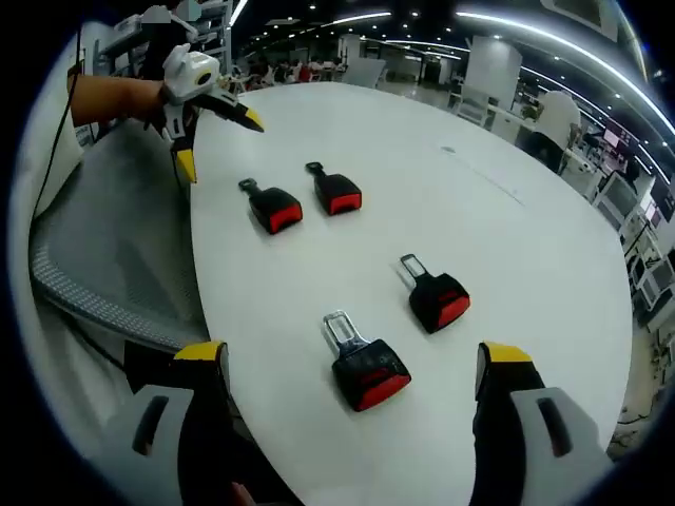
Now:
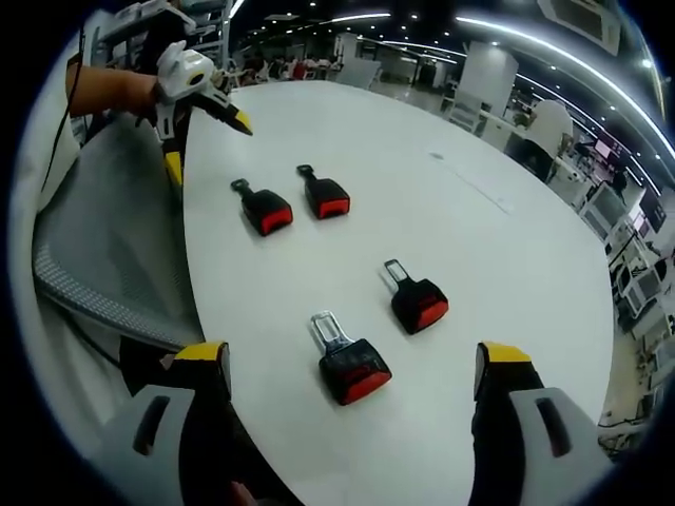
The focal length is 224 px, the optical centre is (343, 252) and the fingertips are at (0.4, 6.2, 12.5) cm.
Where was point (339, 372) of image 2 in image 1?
[354, 376]
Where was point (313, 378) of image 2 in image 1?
[326, 383]
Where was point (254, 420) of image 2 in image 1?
[263, 427]
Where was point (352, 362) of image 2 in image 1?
[368, 364]
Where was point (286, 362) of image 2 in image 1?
[297, 365]
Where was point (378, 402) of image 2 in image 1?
[396, 407]
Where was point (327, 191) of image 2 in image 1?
[338, 186]
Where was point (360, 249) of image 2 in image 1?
[373, 244]
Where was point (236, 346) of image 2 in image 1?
[243, 349]
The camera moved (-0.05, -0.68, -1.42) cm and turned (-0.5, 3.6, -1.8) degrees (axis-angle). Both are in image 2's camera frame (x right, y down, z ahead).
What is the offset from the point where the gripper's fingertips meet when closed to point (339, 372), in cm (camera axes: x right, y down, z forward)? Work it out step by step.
Same point in image 1: (354, 376)
Lens distortion: too large to triangulate
Depth by eye ≈ 16.7 cm
Right of the camera ≈ -0.4 cm
Down from the camera ≈ 10.1 cm
From the fingertips = (right, down, depth) − fingertips = (-0.4, 10.1, 16.7) − (0.4, 6.2, 12.5) = (-0.8, 3.9, 4.2) cm
Is that point where the fingertips would close? no
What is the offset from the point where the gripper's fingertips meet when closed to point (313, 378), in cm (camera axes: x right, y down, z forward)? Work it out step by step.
Same point in image 1: (326, 383)
Lens distortion: too large to triangulate
Depth by eye ≈ 18.3 cm
Right of the camera ≈ -2.8 cm
Down from the camera ≈ 11.8 cm
From the fingertips = (right, down, depth) − fingertips = (-2.8, 11.8, 18.3) − (0.4, 6.2, 12.5) = (-3.2, 5.6, 5.8) cm
Is that point where the fingertips would close? no
